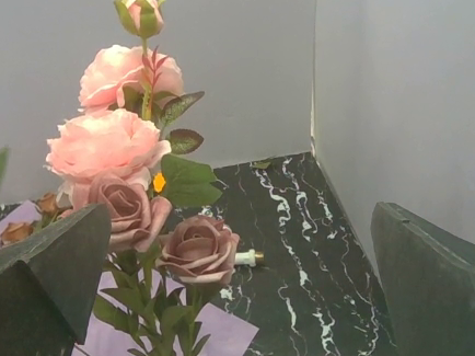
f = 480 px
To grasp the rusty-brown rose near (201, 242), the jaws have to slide left.
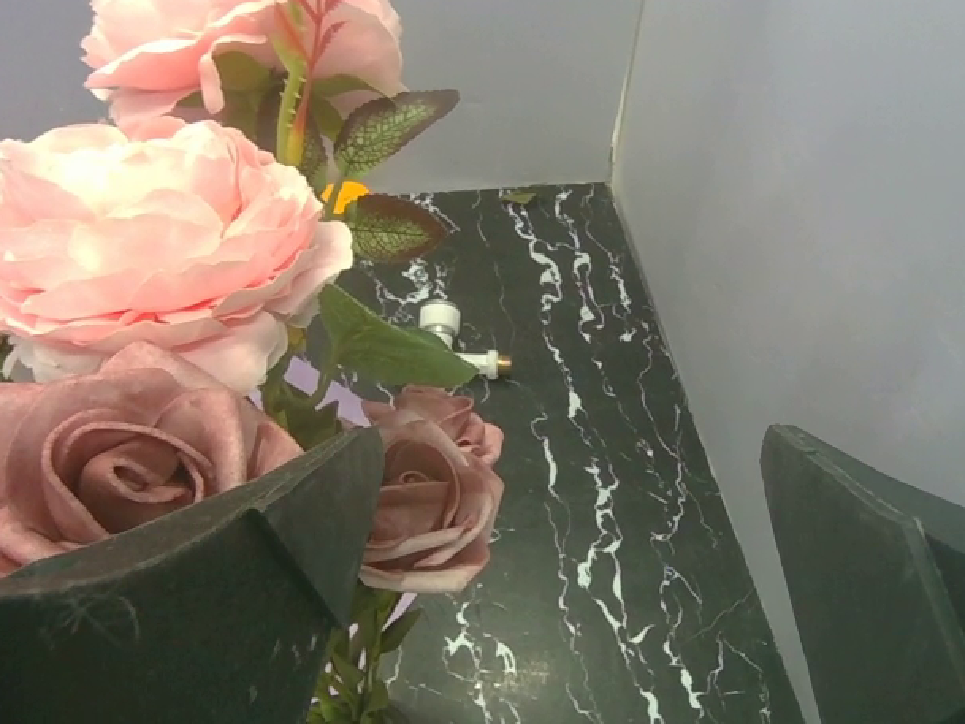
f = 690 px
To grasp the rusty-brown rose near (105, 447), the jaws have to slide left.
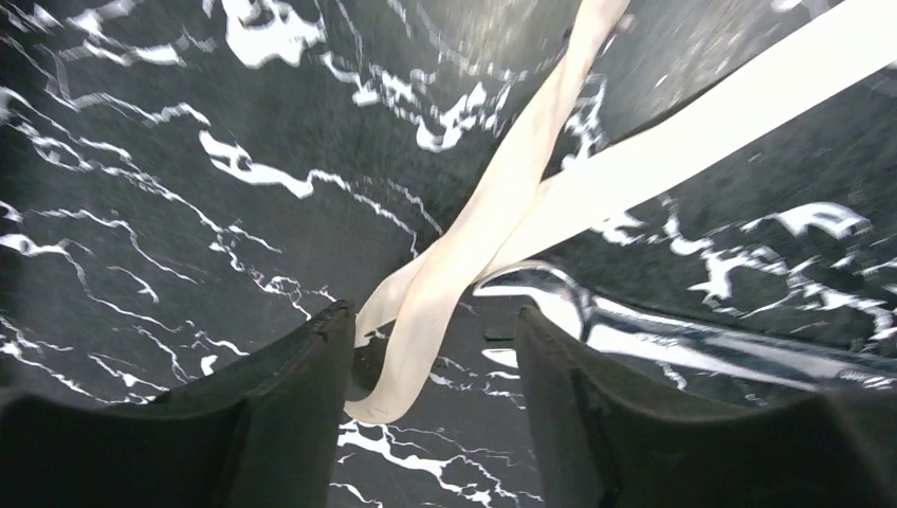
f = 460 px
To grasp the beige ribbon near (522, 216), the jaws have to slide right.
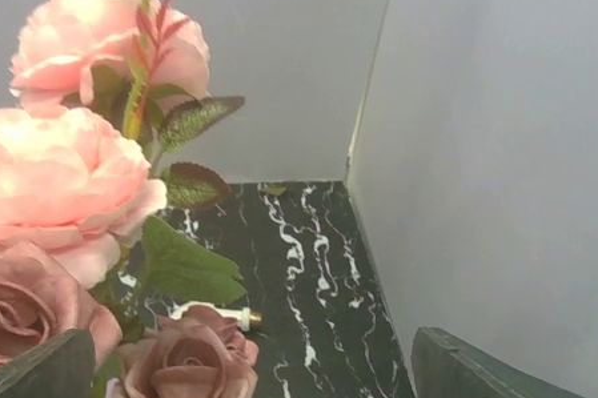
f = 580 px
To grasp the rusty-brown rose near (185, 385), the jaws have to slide left.
